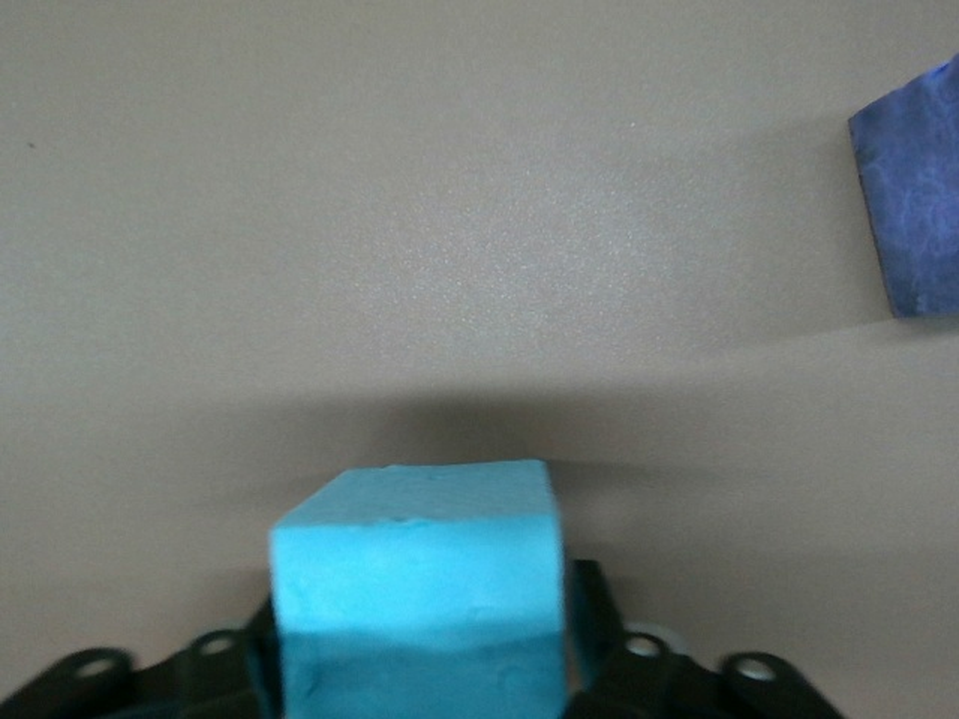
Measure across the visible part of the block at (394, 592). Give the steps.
Actual span ≈ 5.6 cm
Edge pixels: (274, 595), (561, 588)
Span in pixels = √((561 − 274)² + (595 − 588)²) = 287 px
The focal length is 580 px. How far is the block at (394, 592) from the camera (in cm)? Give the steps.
Distance from the camera = focal length × actual span / span in pixels = 580 × 5.6 / 287 = 11.3 cm
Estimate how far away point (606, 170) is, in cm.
16.7
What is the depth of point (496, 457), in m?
0.171
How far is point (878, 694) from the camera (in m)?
0.171
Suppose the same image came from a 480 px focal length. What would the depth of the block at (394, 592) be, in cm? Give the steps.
Distance from the camera = focal length × actual span / span in pixels = 480 × 5.6 / 287 = 9.4 cm
